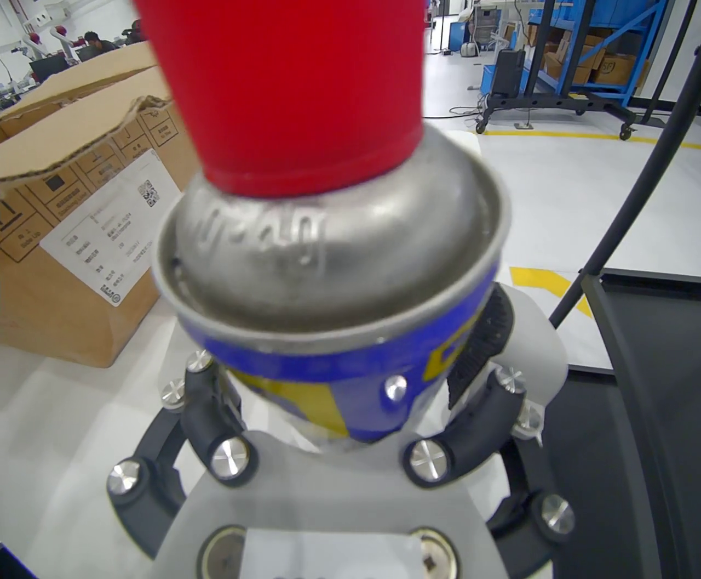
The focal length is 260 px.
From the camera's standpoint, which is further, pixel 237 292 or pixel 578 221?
pixel 578 221

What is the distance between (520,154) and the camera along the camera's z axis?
1590 mm

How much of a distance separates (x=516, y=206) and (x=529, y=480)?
1.52m

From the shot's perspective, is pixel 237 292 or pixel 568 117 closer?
pixel 237 292

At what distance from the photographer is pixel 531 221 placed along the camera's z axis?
117.4cm

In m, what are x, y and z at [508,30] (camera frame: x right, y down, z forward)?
(1.362, -2.072, 1.925)

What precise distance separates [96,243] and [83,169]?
55 mm

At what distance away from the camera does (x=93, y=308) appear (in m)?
0.19

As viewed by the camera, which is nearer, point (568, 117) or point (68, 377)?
point (68, 377)

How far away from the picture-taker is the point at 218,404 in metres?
0.07

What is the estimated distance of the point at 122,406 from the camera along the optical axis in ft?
0.62

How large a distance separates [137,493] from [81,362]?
8.27 inches

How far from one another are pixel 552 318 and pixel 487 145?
1.64 m

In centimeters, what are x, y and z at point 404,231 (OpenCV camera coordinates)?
(1.1, -0.9, 4.8)

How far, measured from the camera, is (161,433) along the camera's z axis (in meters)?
0.07

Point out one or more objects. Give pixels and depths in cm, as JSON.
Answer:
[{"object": "spray can", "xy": [328, 247], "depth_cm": 4.6}]

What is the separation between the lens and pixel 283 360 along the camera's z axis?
4.9 cm

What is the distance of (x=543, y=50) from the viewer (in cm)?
161.2
